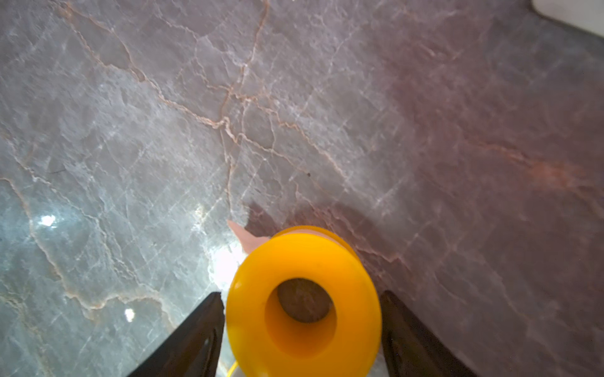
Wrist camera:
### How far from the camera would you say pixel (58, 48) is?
5.1 inches.

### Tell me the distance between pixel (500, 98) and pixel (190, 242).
6.4 inches.

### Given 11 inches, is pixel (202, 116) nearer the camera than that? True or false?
True.

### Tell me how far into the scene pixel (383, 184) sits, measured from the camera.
3.9 inches.

